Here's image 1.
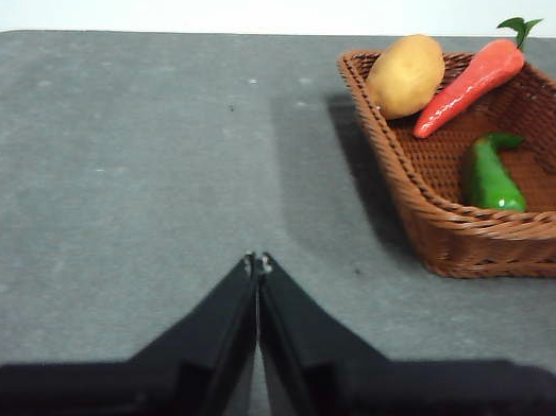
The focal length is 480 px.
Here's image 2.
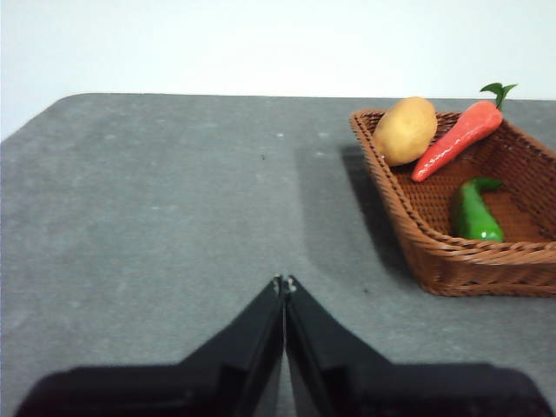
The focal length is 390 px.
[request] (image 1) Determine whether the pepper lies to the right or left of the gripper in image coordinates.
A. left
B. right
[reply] B
